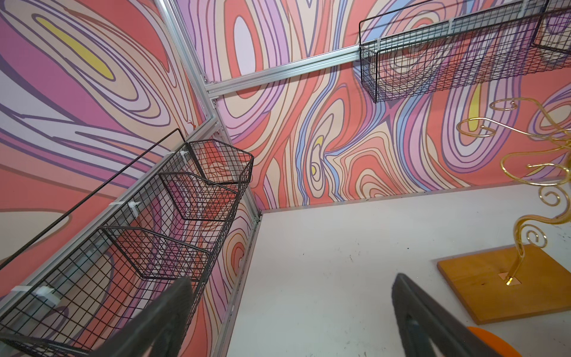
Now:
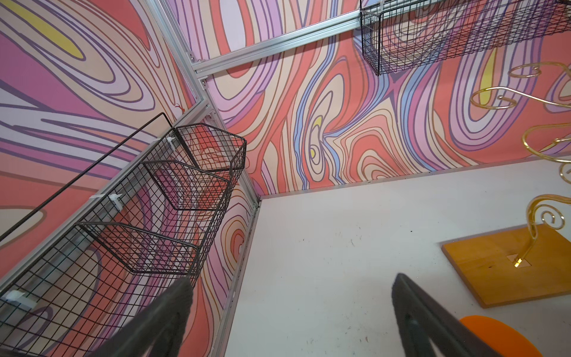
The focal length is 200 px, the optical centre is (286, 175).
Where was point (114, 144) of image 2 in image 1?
[134, 156]
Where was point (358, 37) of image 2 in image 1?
[357, 67]
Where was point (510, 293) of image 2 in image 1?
[502, 310]
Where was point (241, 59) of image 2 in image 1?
[250, 82]
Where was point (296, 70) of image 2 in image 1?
[300, 94]
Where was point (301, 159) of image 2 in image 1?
[302, 175]
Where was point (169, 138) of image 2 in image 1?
[182, 152]
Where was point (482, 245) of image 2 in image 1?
[474, 263]
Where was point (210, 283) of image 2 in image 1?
[210, 295]
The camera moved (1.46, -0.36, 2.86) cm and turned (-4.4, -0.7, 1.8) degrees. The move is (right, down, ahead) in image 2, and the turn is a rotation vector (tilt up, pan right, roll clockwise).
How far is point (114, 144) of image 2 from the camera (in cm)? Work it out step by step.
Match in image 1: (134, 156)
Lens distortion: small
Without the rotation = (134, 156) rotated by (4.4, 0.7, -1.8) degrees = (136, 145)
Disparity in x = 136 - 114 = 22 px
Pixels from centre = 136 - 286 = -150 px
Depth = (focal length · move right - pixels from centre · move ahead) / disparity = (200 · 1.46 - (-150) · 2.86) / 22 = (292 - (-429)) / 22 = 721 / 22 = 32.8 cm
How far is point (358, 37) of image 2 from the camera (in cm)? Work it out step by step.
Match in image 1: (357, 67)
Lens distortion: small, but non-square pixels can throw off triangulation
Depth ≈ 49.0 cm
